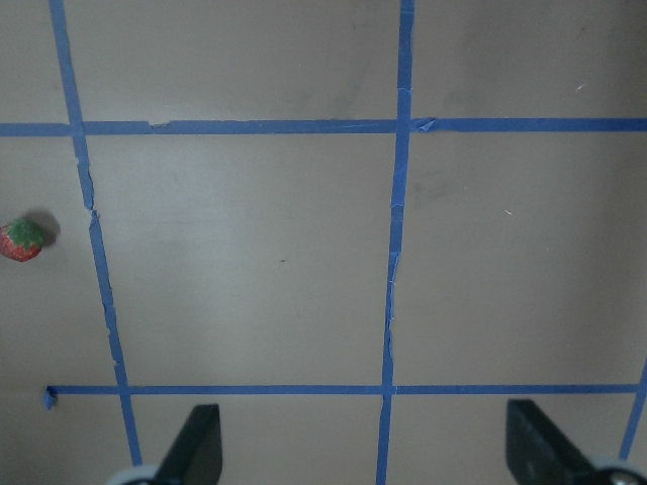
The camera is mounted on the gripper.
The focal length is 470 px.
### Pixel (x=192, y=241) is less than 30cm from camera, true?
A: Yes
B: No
B

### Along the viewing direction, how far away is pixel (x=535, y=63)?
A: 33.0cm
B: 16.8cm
A

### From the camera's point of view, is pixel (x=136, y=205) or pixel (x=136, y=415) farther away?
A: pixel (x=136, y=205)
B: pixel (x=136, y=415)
B

